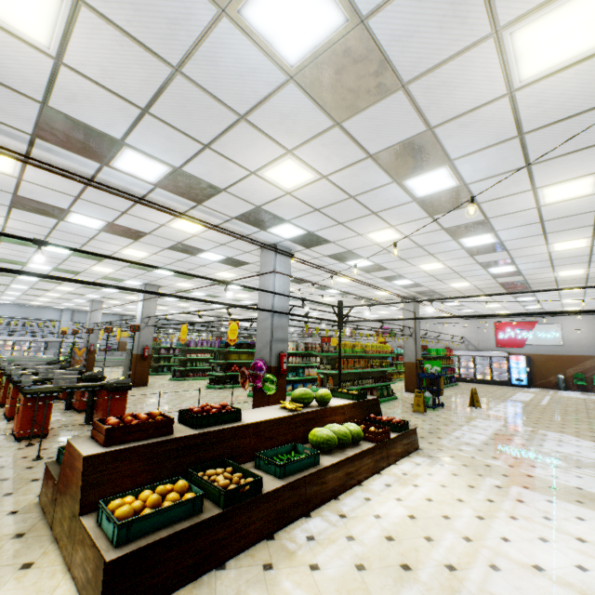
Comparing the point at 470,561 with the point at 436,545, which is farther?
the point at 436,545

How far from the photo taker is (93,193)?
6031 millimetres

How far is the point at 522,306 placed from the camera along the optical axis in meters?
17.9

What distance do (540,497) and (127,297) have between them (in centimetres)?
2111

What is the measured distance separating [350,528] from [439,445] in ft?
13.7

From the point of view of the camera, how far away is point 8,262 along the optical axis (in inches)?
459

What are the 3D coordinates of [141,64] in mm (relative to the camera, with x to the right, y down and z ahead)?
(-1677, -2507, 3203)

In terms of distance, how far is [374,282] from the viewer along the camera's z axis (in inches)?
508

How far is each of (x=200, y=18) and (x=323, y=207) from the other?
12.8ft

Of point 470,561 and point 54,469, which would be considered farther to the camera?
point 54,469

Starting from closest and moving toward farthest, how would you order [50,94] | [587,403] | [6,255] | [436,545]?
1. [436,545]
2. [50,94]
3. [6,255]
4. [587,403]

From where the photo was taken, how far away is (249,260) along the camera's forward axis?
33.9 feet

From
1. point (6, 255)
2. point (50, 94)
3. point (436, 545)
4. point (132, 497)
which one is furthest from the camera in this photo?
point (6, 255)

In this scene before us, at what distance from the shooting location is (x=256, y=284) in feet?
46.2

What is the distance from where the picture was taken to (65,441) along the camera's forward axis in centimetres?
619

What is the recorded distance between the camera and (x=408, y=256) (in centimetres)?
927

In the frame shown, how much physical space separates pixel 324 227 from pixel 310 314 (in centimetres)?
1884

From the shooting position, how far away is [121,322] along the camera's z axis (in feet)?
103

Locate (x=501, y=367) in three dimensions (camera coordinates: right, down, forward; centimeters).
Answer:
(1420, 488, 2070)

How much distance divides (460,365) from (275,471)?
2258cm

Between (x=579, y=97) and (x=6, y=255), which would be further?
(x=6, y=255)

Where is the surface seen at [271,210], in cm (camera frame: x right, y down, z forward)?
(-58, -190, 651)

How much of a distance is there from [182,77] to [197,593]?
16.6 ft
